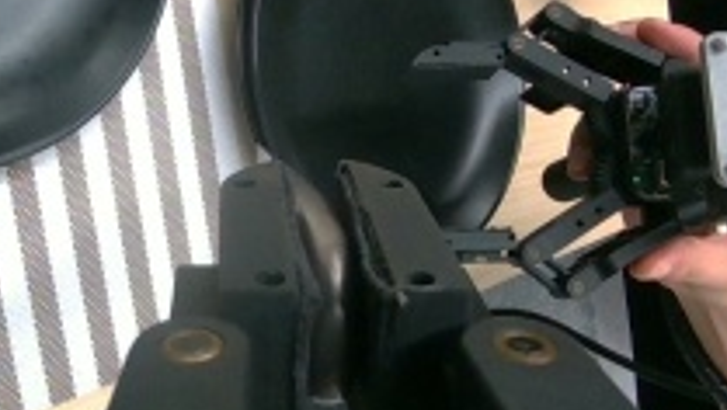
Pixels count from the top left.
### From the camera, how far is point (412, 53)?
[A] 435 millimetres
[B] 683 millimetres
[A] 435 millimetres

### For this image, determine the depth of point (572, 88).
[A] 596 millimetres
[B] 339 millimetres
[B] 339 millimetres

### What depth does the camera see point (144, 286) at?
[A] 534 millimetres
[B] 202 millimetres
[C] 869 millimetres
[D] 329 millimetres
[D] 329 millimetres

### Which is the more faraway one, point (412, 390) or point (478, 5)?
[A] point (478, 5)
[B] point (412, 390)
[A] point (478, 5)

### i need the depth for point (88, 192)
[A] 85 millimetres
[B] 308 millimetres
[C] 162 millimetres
[B] 308 millimetres

